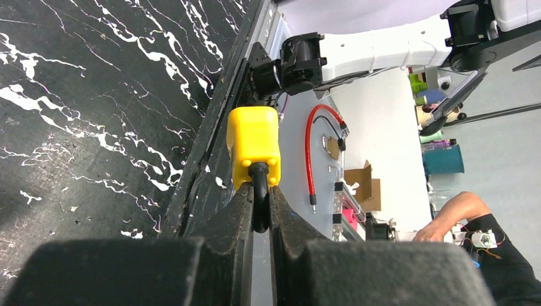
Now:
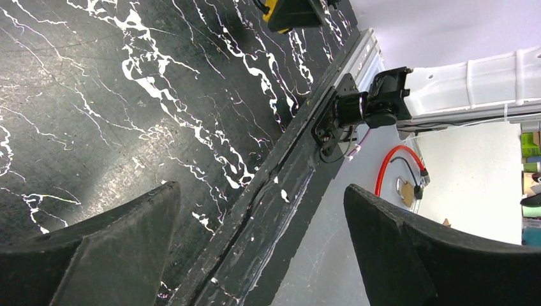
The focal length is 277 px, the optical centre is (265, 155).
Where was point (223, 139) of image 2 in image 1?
[137, 141]
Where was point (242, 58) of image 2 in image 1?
[136, 43]
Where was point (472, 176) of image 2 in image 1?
[380, 118]
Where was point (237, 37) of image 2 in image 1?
[123, 19]
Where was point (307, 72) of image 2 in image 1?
[214, 48]
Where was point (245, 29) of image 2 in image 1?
[131, 8]
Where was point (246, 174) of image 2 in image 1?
[173, 171]
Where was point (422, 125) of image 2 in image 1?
[334, 82]
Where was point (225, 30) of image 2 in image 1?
[106, 12]
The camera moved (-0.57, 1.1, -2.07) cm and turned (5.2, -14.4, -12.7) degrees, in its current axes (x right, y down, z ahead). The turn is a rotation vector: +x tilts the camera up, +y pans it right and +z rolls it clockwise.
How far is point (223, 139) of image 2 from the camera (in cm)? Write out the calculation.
Match in image 1: (137, 141)
Lens distortion: small
With the camera's turn undone = (137, 141) rotated by (-5.2, 14.4, 12.7) degrees = (217, 148)
Shift in y = 148 - 139 = 9 px, too small to triangulate
Estimated depth ≈ 36.6 cm
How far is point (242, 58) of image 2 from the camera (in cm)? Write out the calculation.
Match in image 1: (136, 43)
Lens distortion: small
With the camera's turn undone = (136, 43) rotated by (-5.2, 14.4, 12.7) degrees = (237, 62)
Shift in x = 237 - 242 = -5 px, too small to triangulate
Estimated depth ≈ 39.4 cm
